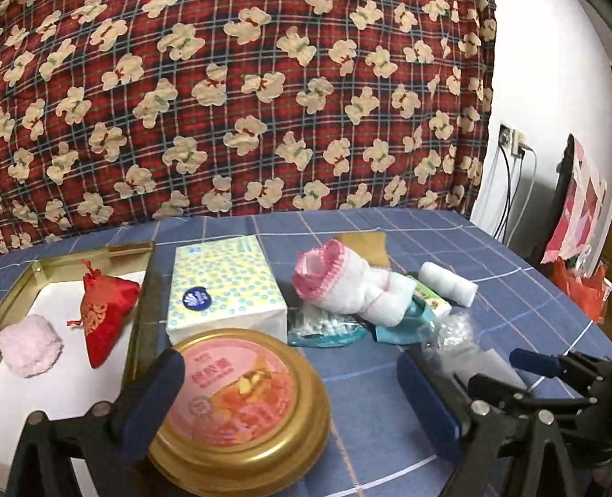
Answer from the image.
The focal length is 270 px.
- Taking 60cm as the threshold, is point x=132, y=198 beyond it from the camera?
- no
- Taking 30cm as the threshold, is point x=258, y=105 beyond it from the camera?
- yes
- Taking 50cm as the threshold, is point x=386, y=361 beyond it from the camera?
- no
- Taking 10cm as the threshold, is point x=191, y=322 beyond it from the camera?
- yes
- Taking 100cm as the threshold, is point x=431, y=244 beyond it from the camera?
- no
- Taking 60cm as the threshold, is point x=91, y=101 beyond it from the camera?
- no
